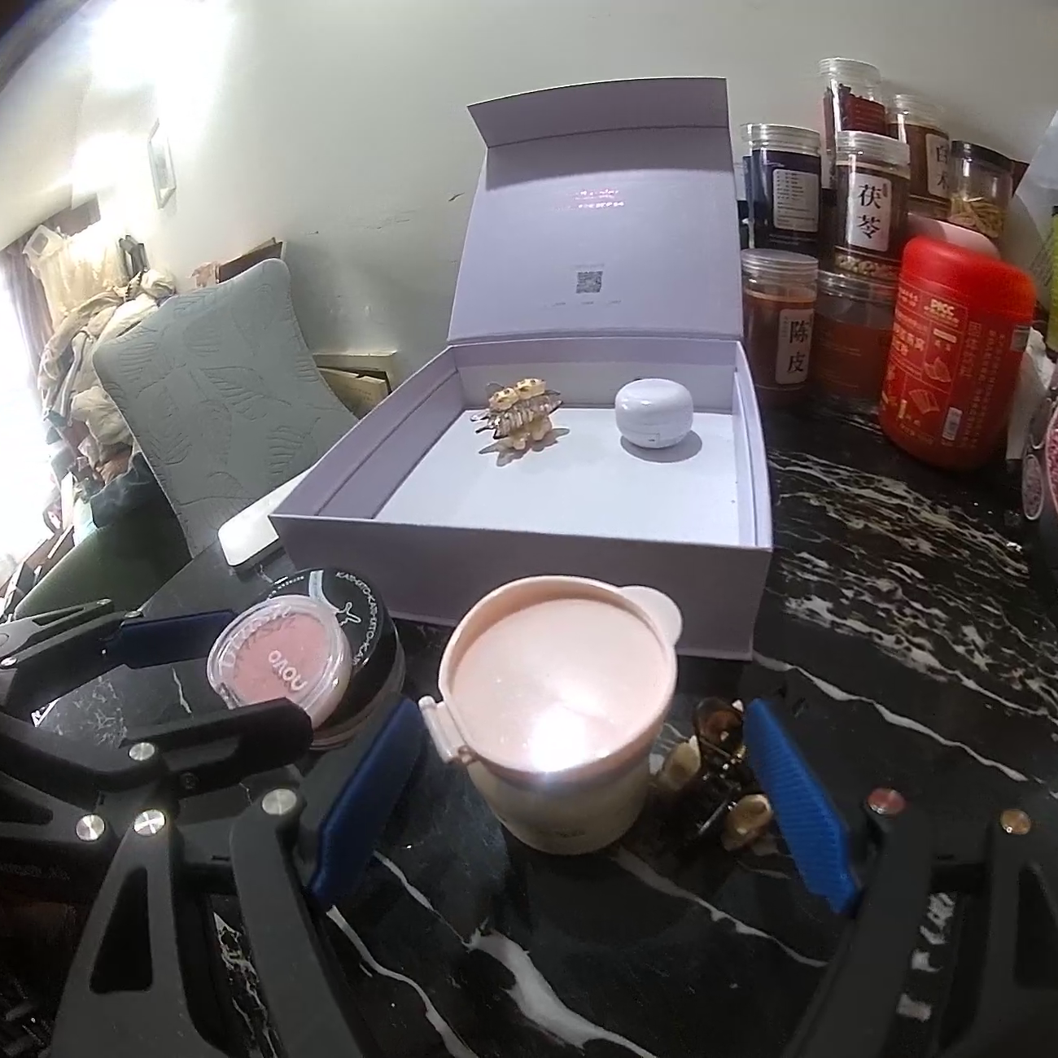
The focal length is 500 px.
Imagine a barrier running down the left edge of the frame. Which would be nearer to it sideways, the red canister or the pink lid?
the pink lid
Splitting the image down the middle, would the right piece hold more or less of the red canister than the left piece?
more
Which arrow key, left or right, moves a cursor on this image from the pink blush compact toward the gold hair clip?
right
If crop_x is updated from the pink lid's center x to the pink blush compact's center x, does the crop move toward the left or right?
left
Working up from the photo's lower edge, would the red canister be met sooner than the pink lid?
no
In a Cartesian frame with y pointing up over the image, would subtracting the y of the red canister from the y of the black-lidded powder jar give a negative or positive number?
negative
